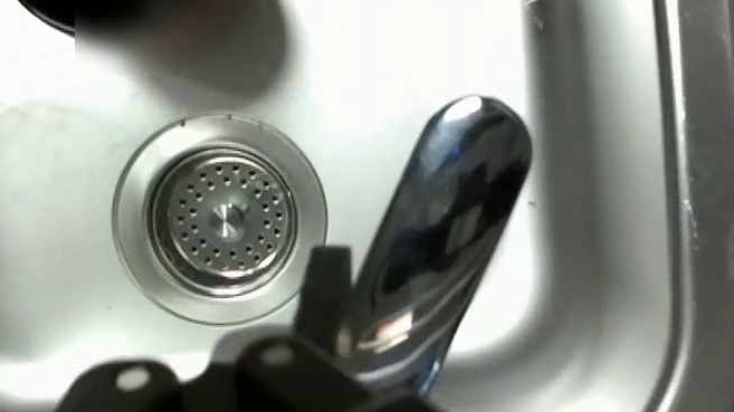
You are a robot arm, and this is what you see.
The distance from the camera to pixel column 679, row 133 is 13 in.
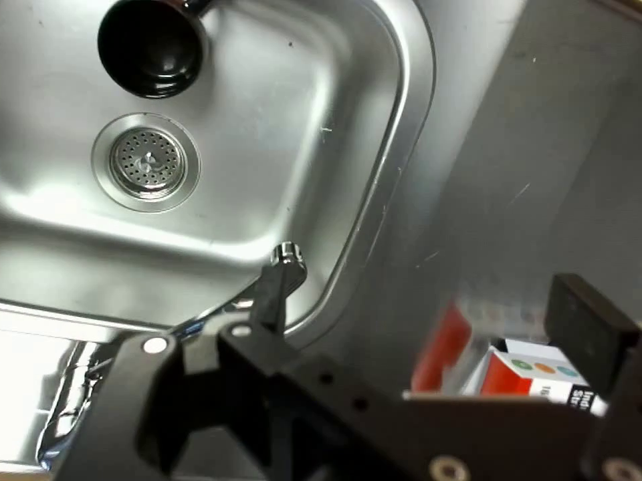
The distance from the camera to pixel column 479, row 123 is 19 in.
